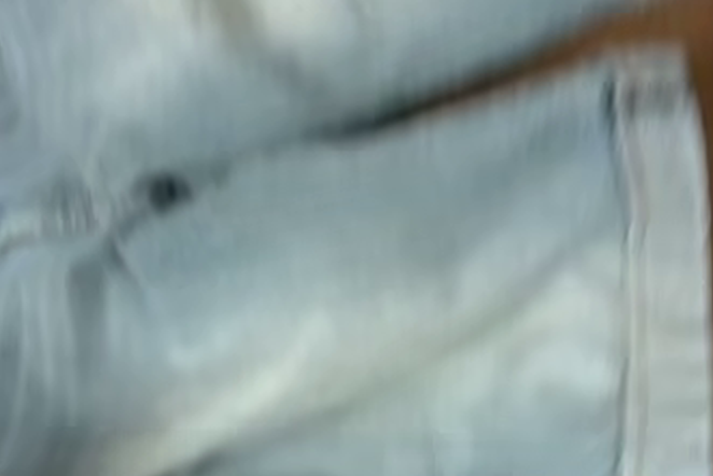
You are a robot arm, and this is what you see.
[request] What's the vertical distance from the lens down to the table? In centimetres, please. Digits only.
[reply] 32.2
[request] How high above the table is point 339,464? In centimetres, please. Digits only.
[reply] 0.0
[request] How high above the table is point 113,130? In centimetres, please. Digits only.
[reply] 1.7
